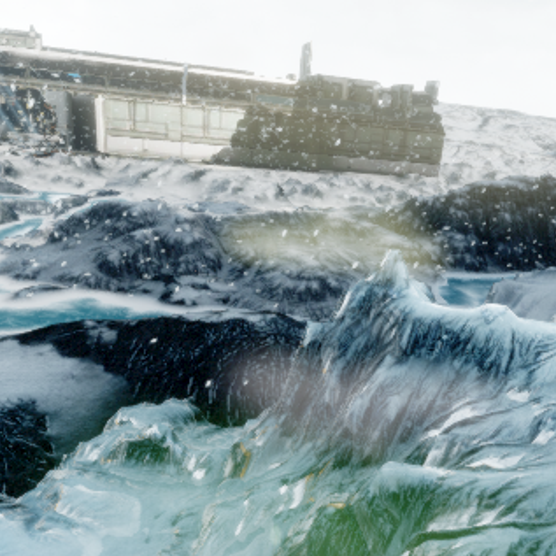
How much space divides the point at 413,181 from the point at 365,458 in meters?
29.5

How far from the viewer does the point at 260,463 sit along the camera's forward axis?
15.8 ft

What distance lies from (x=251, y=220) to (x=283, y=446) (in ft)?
39.6

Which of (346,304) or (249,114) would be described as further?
(249,114)

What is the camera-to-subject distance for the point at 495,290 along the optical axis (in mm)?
14261

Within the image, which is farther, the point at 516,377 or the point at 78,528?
the point at 78,528

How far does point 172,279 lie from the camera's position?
1386 centimetres

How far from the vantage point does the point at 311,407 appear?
4.65m

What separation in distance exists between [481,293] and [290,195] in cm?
1275

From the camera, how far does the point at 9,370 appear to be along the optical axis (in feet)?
28.8

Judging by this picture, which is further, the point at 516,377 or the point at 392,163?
the point at 392,163

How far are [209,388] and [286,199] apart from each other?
19121 millimetres

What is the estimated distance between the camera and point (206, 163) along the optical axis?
30.8m

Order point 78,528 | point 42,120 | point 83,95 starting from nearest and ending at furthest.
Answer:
point 78,528, point 83,95, point 42,120

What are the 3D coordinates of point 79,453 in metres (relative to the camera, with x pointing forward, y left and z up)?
(6.92, 2.31, -2.10)

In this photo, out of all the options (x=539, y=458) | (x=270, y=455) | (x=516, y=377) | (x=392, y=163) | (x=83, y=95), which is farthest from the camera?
(x=392, y=163)

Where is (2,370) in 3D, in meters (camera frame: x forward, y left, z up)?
(8.76, 3.97, -1.39)

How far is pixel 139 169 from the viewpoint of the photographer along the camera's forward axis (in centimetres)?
2793

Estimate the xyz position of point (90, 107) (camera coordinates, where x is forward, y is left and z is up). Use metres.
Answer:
(29.69, 9.01, 8.30)

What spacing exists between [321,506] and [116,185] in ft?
81.7

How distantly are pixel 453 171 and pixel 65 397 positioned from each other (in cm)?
3101

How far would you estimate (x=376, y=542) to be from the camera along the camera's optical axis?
296 centimetres

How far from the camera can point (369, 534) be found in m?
2.99
